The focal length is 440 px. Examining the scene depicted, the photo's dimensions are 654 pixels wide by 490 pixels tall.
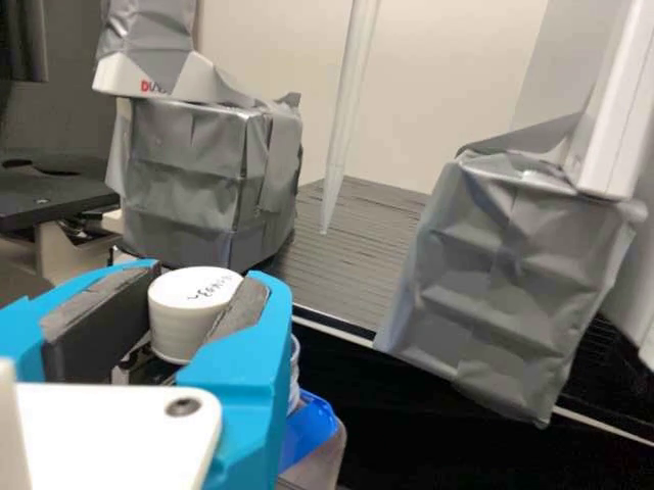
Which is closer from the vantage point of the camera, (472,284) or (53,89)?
(472,284)

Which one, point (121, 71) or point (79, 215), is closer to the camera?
point (121, 71)

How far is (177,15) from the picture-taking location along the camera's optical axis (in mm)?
287

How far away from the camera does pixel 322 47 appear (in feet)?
2.56

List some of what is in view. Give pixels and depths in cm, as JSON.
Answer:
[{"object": "bottle", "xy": [308, 430], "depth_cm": 21.1}]

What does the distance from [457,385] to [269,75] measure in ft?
2.42

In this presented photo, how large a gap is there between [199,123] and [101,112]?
0.87 metres

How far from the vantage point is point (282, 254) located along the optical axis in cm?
37.6

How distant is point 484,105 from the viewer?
70.5 centimetres

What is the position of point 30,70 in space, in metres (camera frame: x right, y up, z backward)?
(-0.237, 0.140, -0.361)

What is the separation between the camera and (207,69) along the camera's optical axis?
1.059 ft

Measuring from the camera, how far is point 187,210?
0.29 meters

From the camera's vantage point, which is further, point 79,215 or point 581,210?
point 79,215

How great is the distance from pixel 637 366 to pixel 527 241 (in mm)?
87

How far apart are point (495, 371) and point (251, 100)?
0.24 metres

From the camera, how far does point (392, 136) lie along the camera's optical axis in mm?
770

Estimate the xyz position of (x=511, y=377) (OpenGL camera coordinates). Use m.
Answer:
(0.092, -0.065, -0.223)

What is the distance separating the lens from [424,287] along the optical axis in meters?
0.23
